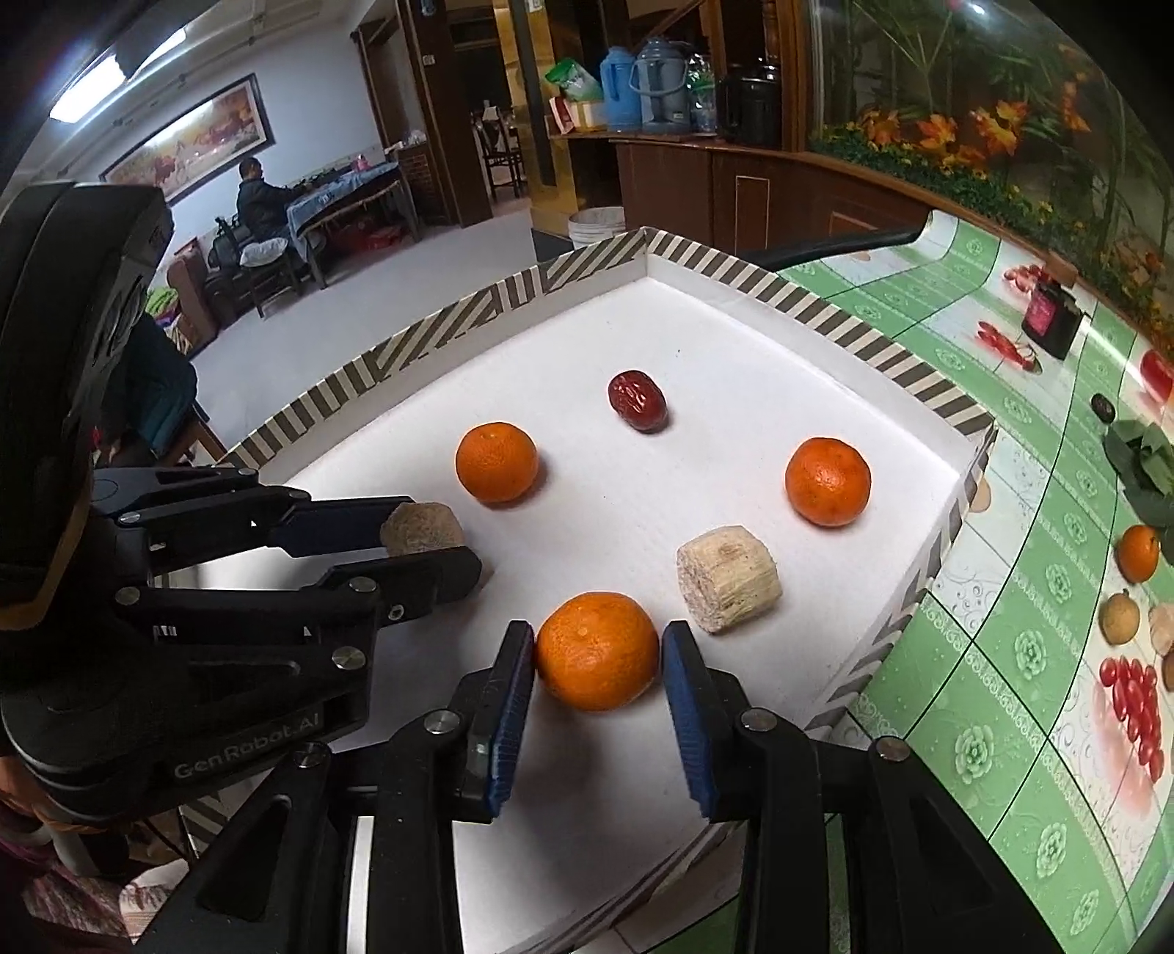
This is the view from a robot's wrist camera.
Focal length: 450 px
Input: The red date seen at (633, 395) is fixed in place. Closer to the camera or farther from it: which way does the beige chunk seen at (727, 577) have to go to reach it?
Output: Farther
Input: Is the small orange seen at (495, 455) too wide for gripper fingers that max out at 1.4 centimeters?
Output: Yes
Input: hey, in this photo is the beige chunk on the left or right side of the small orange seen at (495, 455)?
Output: Right
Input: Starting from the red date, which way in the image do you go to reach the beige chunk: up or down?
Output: Down
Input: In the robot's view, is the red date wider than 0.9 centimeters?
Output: Yes
